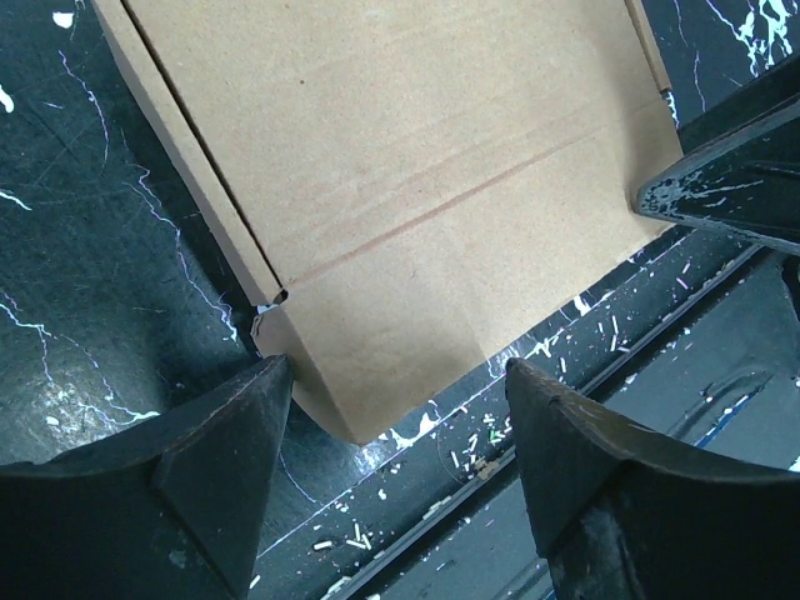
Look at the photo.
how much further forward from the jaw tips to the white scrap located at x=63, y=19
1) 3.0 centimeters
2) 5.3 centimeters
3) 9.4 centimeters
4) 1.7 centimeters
3) 9.4 centimeters
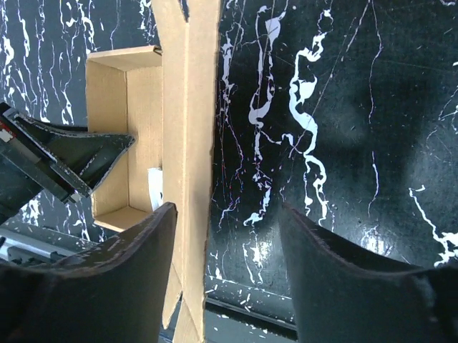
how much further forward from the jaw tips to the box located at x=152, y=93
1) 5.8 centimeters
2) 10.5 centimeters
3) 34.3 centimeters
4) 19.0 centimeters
4) 19.0 centimeters
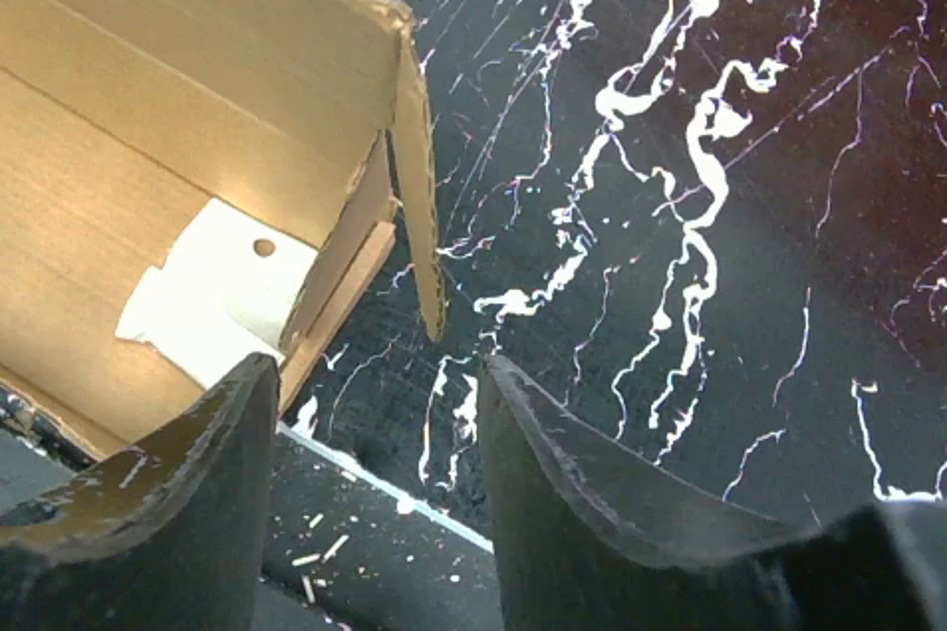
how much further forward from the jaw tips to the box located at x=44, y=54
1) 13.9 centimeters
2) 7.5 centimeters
1) 13.9 centimeters
